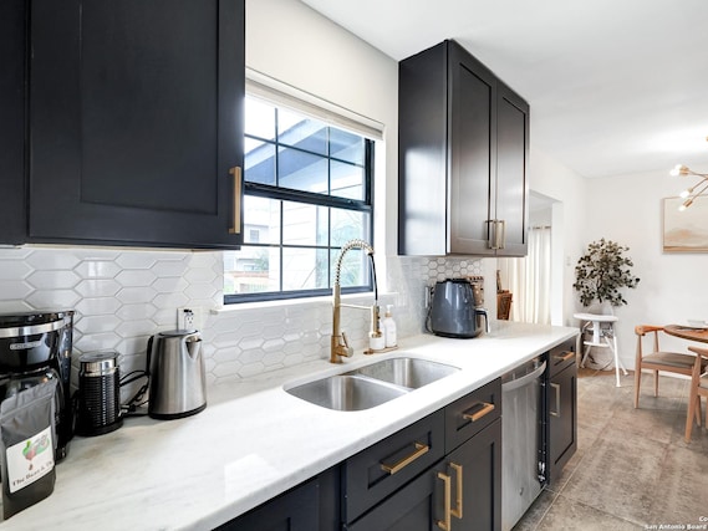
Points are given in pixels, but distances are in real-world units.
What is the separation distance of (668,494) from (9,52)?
10.9ft

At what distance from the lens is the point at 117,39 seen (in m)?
0.82

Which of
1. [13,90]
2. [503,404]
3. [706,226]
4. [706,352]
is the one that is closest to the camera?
[13,90]

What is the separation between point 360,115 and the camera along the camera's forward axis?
1858 millimetres

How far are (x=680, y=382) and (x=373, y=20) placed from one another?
492cm

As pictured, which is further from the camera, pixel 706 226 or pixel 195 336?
pixel 706 226

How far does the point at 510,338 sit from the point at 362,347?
0.92 metres

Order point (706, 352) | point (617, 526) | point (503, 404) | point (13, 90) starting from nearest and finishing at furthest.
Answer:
point (13, 90) → point (503, 404) → point (617, 526) → point (706, 352)

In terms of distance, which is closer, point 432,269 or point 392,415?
point 392,415

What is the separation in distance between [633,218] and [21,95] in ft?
18.7

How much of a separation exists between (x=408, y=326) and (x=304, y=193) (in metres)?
0.96

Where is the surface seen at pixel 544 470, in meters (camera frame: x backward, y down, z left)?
(-2.01, 1.09, -1.01)

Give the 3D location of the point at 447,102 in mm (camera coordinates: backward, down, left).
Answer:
(-1882, -811, -464)

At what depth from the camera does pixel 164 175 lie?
881mm

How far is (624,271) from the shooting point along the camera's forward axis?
4693 mm

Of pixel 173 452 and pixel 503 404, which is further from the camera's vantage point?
pixel 503 404

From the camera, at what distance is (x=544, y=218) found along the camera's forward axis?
548 cm

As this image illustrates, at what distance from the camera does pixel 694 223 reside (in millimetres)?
4288

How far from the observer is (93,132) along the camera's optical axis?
0.78m

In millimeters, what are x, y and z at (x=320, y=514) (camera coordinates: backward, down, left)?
(-873, 575, 78)

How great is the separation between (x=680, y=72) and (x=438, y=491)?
2.61 metres

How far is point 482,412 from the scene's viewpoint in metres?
1.42

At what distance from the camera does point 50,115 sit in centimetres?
72
